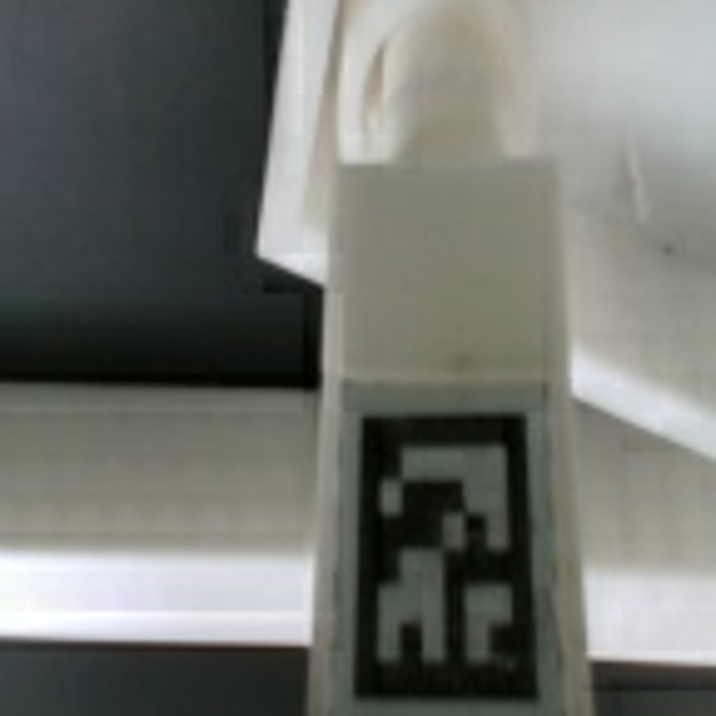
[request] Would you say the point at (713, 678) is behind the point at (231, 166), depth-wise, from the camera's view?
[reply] Yes
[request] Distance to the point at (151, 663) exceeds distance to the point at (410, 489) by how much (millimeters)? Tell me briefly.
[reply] Relative to the point at (410, 489), the point at (151, 663) is further back by 183 mm.
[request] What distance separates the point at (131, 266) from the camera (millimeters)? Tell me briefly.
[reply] The point at (131, 266) sits 189 mm from the camera.
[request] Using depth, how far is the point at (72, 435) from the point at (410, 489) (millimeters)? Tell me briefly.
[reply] Measured point to point, the point at (72, 435) and the point at (410, 489) are 141 mm apart.
